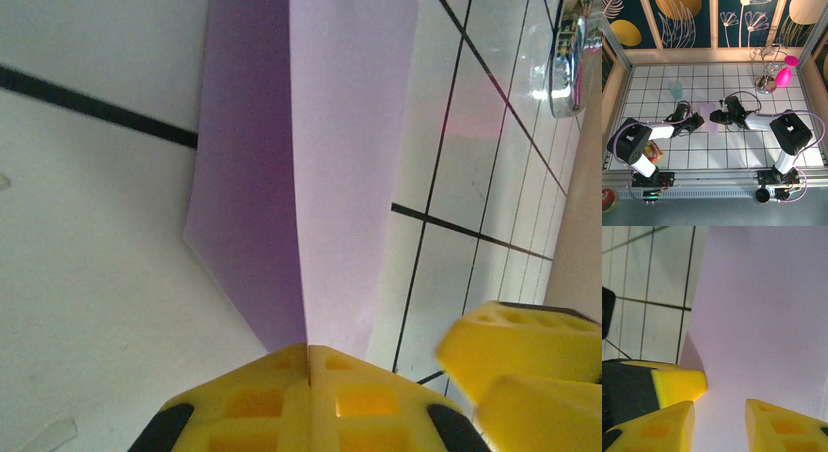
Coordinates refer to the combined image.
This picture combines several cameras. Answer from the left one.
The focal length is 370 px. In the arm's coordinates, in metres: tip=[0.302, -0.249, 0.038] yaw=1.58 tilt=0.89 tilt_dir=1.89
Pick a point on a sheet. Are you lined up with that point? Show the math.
Sheet: pixel (348, 160)
Spot straight below the gripper: (232, 328)
Offset right in the picture ≈ 0.055 m
Offset up in the picture ≈ 0.048 m
Picture right, in the arm's axes = (cos(yaw), sin(yaw)) = (cos(1.58), sin(1.58)) = (-0.009, 1.000)
Picture up, in the arm's axes = (-sin(yaw), cos(yaw)) = (-1.000, -0.009)
Move = offset right * picture right + offset up * picture up = 0.055 * (-0.009, 1.000) + 0.048 * (-1.000, -0.009) = (-0.048, 0.055) m
Target = tip + move = (0.302, -0.249) + (-0.048, 0.055) = (0.254, -0.194) m
Distance to move = sqrt((-0.048)^2 + 0.055^2) = 0.073 m
Lined up (within 0.02 m)? 0.073 >= 0.02, so no
